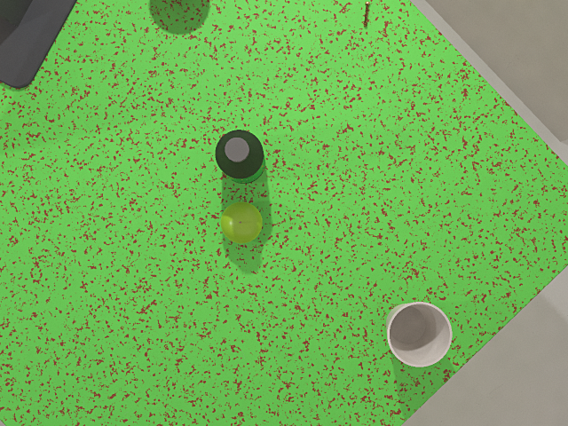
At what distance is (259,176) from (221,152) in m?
0.132

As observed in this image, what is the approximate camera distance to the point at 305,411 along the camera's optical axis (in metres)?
1.021

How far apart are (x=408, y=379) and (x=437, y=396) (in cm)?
86.6

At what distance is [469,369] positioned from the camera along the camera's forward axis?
182.7 cm

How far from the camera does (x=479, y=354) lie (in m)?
1.828

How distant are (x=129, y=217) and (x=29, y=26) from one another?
0.319 m

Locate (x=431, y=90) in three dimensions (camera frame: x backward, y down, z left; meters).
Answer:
(-1.033, -0.183, -0.222)

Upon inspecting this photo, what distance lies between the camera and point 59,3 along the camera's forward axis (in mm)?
1023

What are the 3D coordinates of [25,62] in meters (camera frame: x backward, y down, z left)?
(-1.021, -0.222, 0.382)

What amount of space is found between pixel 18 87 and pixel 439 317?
694 millimetres

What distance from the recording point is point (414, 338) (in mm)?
1020

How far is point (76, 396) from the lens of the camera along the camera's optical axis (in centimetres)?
102.0

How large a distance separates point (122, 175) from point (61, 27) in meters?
0.238

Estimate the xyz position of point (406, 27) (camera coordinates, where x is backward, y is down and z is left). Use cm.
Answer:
(-103.5, -27.9, -18.3)

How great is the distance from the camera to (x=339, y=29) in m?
1.034

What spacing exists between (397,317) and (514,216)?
9.13 inches

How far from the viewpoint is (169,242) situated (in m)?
1.026

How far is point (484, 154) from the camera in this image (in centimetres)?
103.1

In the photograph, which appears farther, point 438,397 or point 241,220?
point 438,397
